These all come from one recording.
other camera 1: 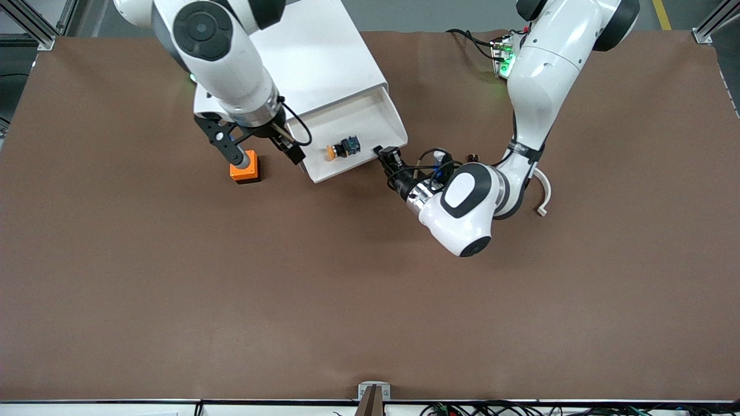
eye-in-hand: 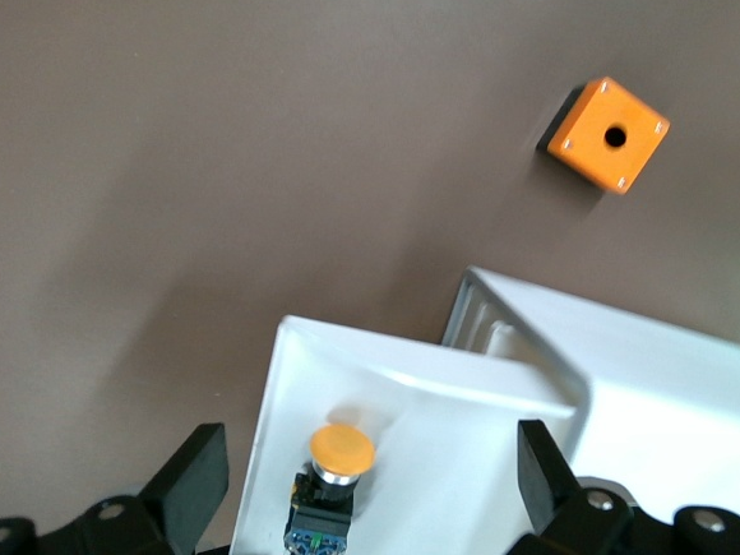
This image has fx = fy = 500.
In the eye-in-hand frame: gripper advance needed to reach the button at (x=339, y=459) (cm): 11.4
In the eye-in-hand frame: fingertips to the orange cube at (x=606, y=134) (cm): 37.5
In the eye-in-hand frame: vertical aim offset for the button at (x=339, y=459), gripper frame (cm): 7.5 down
